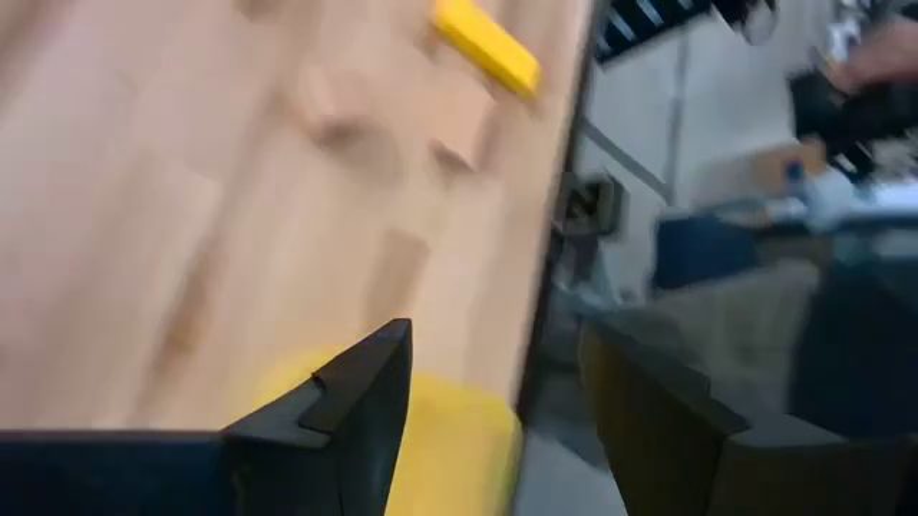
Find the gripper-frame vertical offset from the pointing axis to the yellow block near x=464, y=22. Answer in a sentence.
The up/down move of the end effector in its own frame that lines it up with the yellow block near x=464, y=22 is 0.10 m up.

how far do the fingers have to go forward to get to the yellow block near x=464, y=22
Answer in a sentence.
The yellow block near x=464, y=22 lies ahead of the gripper tips, along the gripper axis, by 0.27 m.

